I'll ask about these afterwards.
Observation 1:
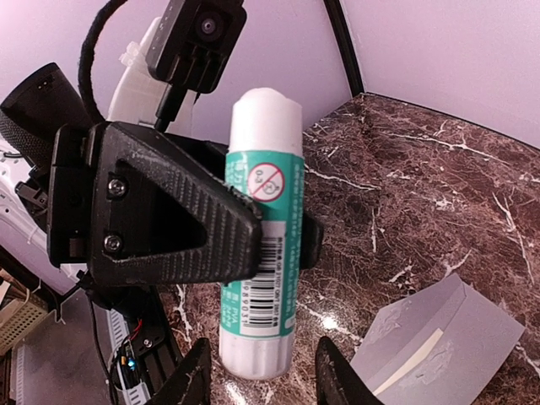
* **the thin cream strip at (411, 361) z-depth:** 268mm
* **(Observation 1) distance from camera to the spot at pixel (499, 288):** 273mm
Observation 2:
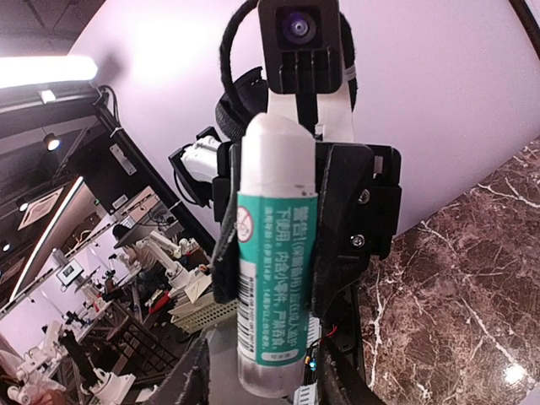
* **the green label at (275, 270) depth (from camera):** 77mm
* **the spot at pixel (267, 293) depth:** 78mm
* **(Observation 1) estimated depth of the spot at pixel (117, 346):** 433mm
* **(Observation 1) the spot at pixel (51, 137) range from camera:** 151mm
